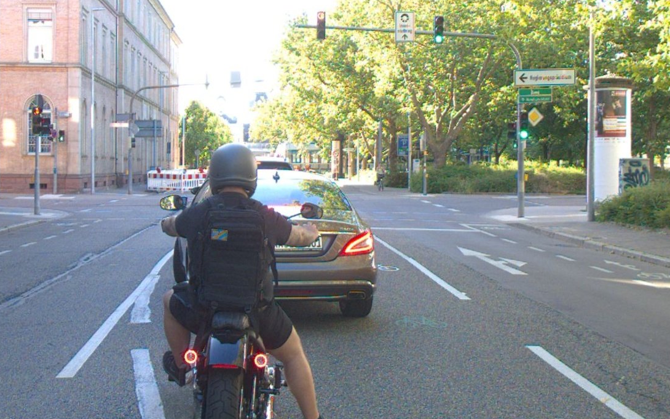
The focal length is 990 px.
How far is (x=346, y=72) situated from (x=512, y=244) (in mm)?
49978

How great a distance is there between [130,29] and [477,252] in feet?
161

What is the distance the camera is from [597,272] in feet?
49.4

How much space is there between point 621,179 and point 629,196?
9.76 feet

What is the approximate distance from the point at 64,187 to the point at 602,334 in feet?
135

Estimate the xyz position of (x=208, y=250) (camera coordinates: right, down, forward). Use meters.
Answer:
(-0.63, 0.20, 4.94)

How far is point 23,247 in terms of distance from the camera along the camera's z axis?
1857 cm

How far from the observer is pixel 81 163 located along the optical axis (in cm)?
4776

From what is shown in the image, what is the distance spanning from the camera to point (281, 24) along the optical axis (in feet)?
245

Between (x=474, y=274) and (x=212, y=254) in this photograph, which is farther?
(x=474, y=274)

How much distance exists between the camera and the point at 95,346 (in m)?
8.40

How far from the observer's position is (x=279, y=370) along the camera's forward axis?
184 inches

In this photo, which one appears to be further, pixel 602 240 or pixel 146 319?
pixel 602 240

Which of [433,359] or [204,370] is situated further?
[433,359]

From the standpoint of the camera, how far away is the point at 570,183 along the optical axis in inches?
2075

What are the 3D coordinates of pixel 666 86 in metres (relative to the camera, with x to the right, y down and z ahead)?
(7.27, -2.59, 22.15)

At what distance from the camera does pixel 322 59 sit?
2980 inches

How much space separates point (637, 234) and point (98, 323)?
15.3 metres

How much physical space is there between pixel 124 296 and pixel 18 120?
38267mm

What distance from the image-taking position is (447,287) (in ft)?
41.6

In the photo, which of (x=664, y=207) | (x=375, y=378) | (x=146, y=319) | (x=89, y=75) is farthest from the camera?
(x=89, y=75)

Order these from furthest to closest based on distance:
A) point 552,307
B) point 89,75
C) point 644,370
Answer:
point 89,75
point 552,307
point 644,370

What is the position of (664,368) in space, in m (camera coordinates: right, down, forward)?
(2.56, 1.17, 7.94)
